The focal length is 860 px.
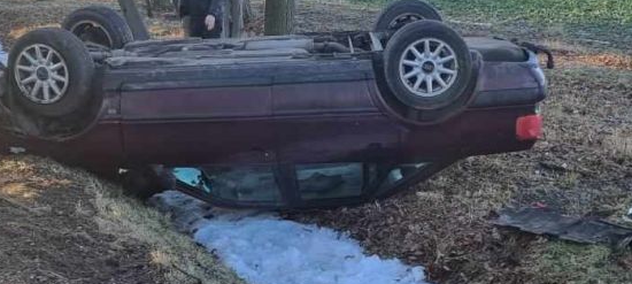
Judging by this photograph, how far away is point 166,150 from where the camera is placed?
5.63 m

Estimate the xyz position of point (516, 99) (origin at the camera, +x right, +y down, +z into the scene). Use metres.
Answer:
(1.31, -0.28, 5.58)

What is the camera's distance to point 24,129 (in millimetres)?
5647

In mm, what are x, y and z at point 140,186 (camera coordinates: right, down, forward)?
(-1243, 319, 6095)

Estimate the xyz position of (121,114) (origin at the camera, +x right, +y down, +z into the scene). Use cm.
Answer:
(-124, -17, 549)

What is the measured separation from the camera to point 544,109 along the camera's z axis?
350 inches

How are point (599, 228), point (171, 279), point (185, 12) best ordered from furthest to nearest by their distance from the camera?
point (185, 12), point (599, 228), point (171, 279)

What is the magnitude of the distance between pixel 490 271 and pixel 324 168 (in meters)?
1.31

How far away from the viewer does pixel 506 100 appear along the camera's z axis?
18.2 ft

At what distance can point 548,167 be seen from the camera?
6714mm

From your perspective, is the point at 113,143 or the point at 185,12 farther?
the point at 185,12

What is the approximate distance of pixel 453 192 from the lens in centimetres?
627

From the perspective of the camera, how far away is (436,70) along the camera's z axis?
5328mm

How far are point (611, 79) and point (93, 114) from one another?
7872 millimetres

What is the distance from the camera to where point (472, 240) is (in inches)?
217

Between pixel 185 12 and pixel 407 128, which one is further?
pixel 185 12

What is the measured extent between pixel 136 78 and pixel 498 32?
11828 millimetres

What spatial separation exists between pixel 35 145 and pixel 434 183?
287cm

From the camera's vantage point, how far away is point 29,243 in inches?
180

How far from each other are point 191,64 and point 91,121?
737 mm

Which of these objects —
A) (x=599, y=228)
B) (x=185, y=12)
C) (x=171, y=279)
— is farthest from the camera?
(x=185, y=12)

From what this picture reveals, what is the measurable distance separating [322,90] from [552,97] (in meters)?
5.07
